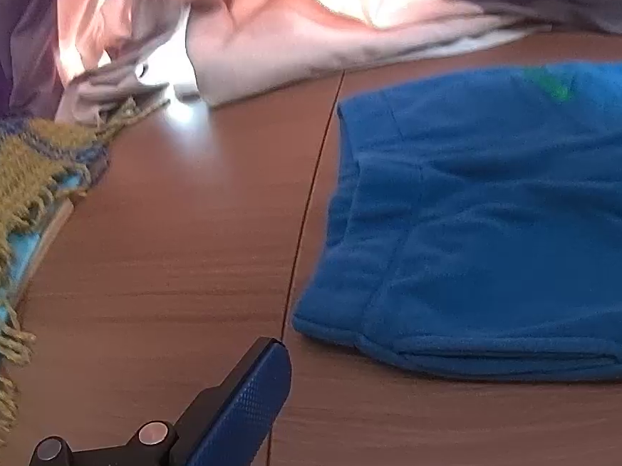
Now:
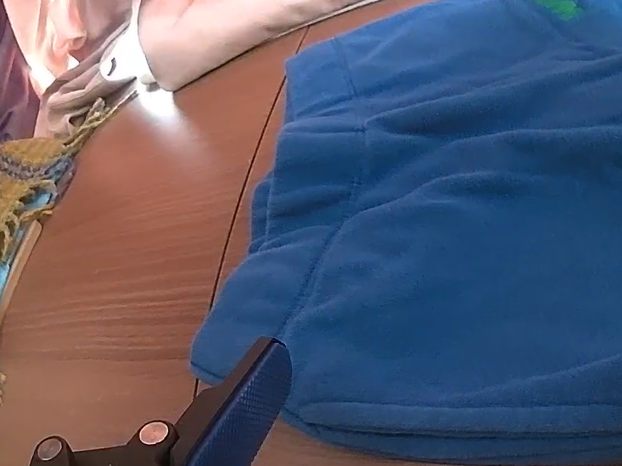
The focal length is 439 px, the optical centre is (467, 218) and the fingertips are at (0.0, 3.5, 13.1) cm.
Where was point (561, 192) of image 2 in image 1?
[557, 220]
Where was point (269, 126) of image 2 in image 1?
[325, 152]
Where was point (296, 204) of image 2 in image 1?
[371, 213]
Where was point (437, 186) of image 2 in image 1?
[478, 210]
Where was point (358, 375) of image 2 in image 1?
[432, 321]
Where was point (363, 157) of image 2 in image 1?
[421, 186]
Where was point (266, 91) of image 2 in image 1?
[314, 123]
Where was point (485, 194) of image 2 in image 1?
[509, 218]
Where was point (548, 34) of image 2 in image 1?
[546, 111]
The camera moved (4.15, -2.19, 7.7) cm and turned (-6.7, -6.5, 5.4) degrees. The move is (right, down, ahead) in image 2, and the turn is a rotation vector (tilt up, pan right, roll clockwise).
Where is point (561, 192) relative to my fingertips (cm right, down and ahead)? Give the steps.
Same point in image 1: (557, 220)
Lens distortion: small
With the camera's turn undone = (557, 220) rotated by (6.7, 6.5, -5.4) degrees = (609, 156)
Disparity in x = 609 − 561 = 48 px
Pixels from centre = 609 − 467 = 142 px
Depth = (focal length × move right − pixels from centre × move ahead) / disparity = (439 × 4.15 − 142 × 7.7) / 48 = (1821.85 − 1093.4) / 48 = 728.45 / 48 = 15.2 cm
Right of the camera = (x − centre x) × depth / focal length = (561 − 467) × 15.2 / 439 = 3.3 cm
Down from the camera = (y − centre y) × depth / focal length = (192 − 218) × 15.2 / 439 = -0.9 cm
Offset = (right, down, depth) − fingertips = (3.3, -0.9, 15.2) − (0.0, 3.5, 13.1) = (3.3, -4.4, 2.1) cm
Is that point where the fingertips would close? no
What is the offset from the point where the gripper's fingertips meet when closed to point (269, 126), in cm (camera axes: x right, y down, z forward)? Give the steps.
Same point in image 1: (325, 152)
Lens distortion: too large to triangulate
Depth by eye ≈ 24.4 cm
Right of the camera ≈ -12.1 cm
Down from the camera ≈ -5.6 cm
Offset = (right, down, depth) − fingertips = (-12.1, -5.6, 24.4) − (0.0, 3.5, 13.1) = (-12.1, -9.1, 11.3) cm
Is that point where the fingertips would close? no
